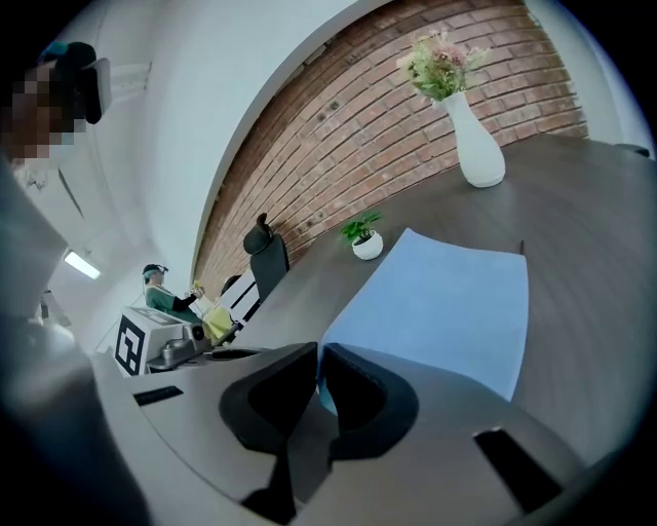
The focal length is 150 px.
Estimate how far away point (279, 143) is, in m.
0.604
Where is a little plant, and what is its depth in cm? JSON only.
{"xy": [356, 230], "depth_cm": 26.7}
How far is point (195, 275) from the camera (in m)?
2.464
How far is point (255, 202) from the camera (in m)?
0.886
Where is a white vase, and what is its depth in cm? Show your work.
Location: (371, 249)
Opposite edges: (355, 254), (382, 239)
Size in pixels = √((382 − 355)² + (254 − 239)²) = 31 px
True size ≈ 6.0 cm
Depth = focal length × true size / size in pixels = 150 × 6.0 / 31 = 29.0 cm
